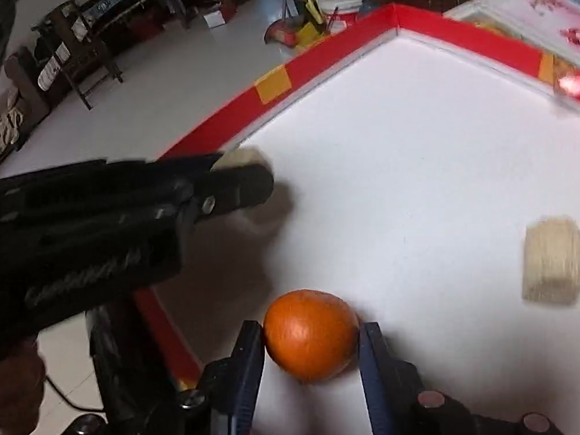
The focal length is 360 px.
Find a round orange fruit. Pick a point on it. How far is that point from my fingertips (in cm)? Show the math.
Where the fingertips would meet: at (313, 337), depth ≈ 12.9 cm
Round orange fruit: at (310, 336), depth ≈ 11.3 cm
Ahead = object depth - fingertip depth = 11.3 - 12.9 = -1.6 cm
Right of the fingertips ≈ -0.1 cm
Down from the fingertips ≈ -0.5 cm
Total distance = sqrt(ahead^2 + right^2 + down^2) = sqrt((-1.6)^2 + (-0.1)^2 + (-0.5)^2) = 1.7 cm
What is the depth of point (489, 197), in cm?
15.0
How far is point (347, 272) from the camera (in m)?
0.149
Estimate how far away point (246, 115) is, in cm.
21.0
